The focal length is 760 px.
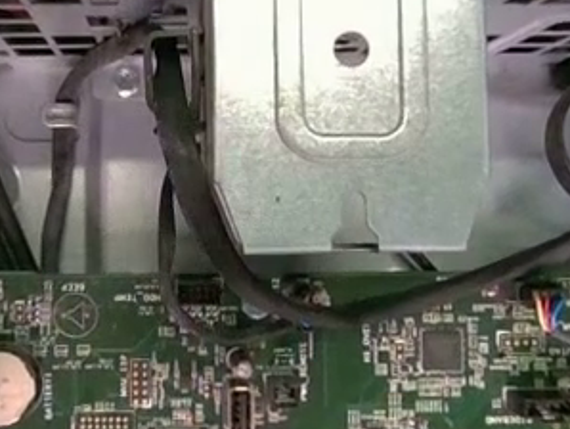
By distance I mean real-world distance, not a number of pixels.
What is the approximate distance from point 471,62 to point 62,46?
0.370 feet

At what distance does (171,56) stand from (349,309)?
85mm

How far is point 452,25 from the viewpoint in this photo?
0.457ft

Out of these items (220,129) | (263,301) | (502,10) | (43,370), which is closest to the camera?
(220,129)

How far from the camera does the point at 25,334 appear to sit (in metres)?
0.205

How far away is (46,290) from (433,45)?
125 millimetres

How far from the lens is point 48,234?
0.216 m

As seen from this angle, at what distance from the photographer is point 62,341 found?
8.13 inches

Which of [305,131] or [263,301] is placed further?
[263,301]

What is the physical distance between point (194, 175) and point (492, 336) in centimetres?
12.0

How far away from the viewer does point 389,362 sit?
8.70 inches

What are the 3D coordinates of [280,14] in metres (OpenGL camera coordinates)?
(-0.001, 0.035, -0.134)

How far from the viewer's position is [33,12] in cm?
16.7

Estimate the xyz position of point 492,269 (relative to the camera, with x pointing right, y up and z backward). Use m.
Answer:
(0.055, -0.014, -0.216)

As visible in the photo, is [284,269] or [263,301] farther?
[284,269]

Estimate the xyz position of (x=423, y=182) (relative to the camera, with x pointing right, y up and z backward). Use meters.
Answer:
(0.024, 0.006, -0.138)

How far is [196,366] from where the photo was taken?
0.696 ft

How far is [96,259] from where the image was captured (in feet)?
0.728

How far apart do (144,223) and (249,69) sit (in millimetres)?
101

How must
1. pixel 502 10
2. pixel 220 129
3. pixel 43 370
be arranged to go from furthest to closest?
pixel 43 370 → pixel 502 10 → pixel 220 129

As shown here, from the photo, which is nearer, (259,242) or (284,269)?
(259,242)

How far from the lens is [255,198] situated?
0.133 meters
